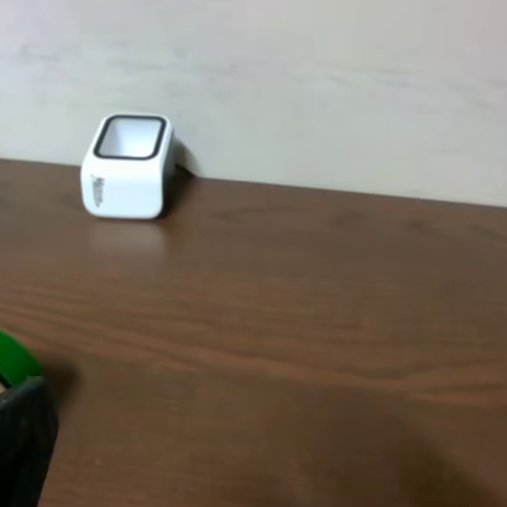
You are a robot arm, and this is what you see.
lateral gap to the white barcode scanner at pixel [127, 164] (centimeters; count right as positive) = -17
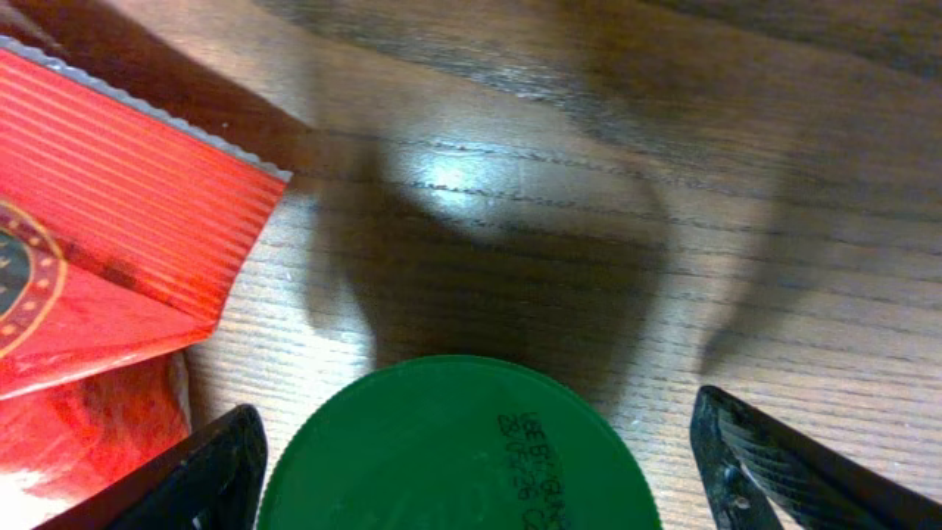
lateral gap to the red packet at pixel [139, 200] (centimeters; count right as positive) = -5
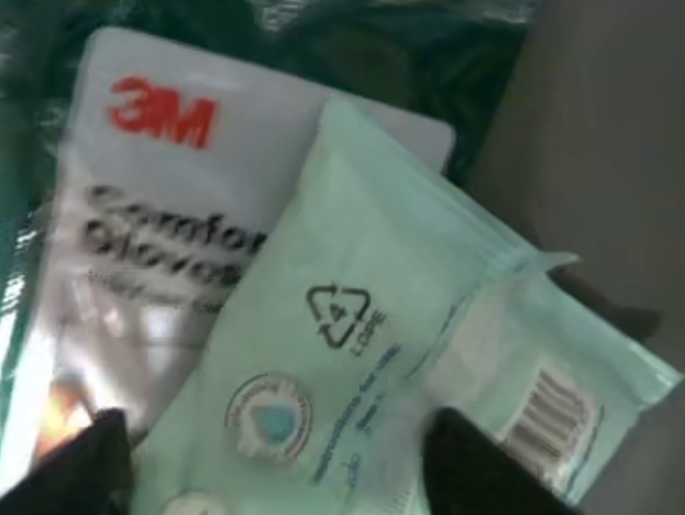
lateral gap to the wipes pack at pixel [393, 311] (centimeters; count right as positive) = 2
